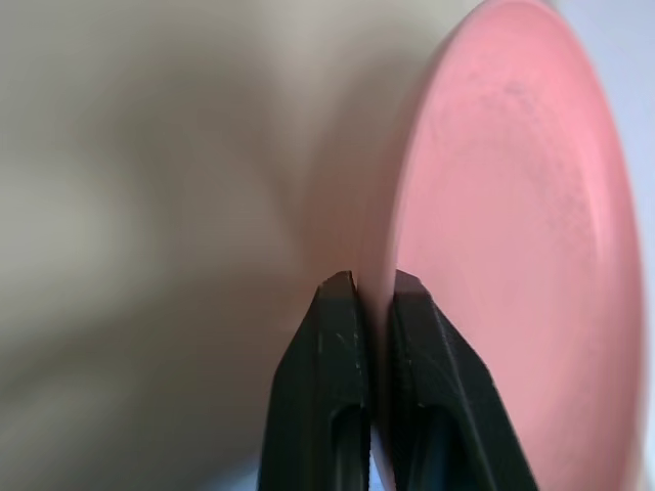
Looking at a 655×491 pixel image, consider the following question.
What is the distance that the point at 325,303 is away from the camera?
0.240 feet

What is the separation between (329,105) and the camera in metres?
0.144

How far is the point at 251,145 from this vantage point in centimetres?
11.9

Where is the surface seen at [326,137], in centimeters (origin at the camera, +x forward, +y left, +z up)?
(14.1, 0.0, 3.9)

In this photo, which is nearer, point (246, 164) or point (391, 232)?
point (391, 232)

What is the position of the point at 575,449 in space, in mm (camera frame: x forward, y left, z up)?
(172, -107, -88)

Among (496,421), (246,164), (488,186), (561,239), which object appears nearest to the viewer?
(496,421)

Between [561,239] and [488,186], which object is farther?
[561,239]

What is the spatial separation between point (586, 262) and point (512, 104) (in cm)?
9.8

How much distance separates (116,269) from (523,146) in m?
0.158

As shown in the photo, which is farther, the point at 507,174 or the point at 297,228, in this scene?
the point at 507,174

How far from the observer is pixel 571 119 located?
0.184 metres

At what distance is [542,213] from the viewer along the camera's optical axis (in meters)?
0.180

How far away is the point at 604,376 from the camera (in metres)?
0.192

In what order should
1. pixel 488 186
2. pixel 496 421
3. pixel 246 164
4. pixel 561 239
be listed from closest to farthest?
pixel 496 421 < pixel 246 164 < pixel 488 186 < pixel 561 239

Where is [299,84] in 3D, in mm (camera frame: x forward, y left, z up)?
(136, 10, 55)

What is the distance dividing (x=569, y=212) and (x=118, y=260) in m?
0.196

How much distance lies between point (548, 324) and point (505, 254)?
0.049m

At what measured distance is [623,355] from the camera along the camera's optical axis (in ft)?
0.643

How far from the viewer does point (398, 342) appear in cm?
6.8

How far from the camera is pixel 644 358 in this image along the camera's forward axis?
0.641ft

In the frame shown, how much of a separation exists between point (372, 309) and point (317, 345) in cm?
1.4

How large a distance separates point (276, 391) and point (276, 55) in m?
0.109
